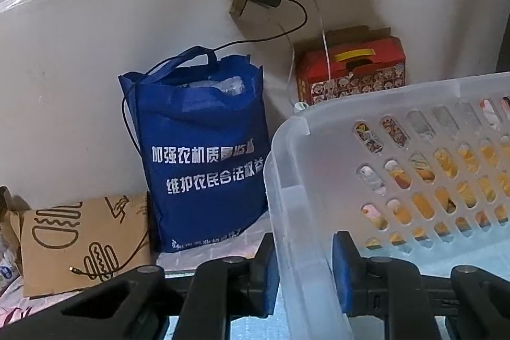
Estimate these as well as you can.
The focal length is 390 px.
Operator: Poking the brown paper bag located at [81, 243] so it moves toward the image's vertical centre line: right or left side? Answer in JSON.
Robot: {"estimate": "left"}
Operator: If the camera pans right, will the brown paper bag located at [81, 243] drift toward the middle of the frame? Answer in JSON.
Robot: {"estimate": "no"}
Operator: If the camera had to dodge the red box located at [353, 71], which way should it dodge, left or right? Answer in JSON.
Robot: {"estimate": "left"}
